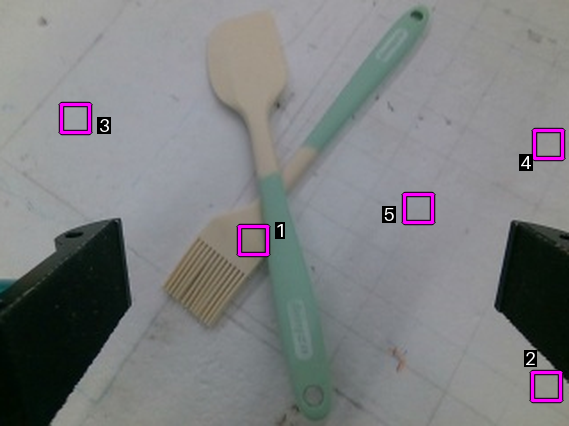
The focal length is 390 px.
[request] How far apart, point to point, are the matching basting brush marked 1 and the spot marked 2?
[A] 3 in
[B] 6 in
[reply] [B] 6 in
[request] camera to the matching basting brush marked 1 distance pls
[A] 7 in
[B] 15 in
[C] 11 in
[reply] [A] 7 in
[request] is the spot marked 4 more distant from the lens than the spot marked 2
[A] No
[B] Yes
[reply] [B] Yes
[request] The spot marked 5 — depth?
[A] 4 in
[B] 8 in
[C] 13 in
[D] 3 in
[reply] [B] 8 in
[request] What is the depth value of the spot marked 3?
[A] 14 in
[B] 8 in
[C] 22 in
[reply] [B] 8 in
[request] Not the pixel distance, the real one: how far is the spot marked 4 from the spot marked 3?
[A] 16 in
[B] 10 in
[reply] [B] 10 in
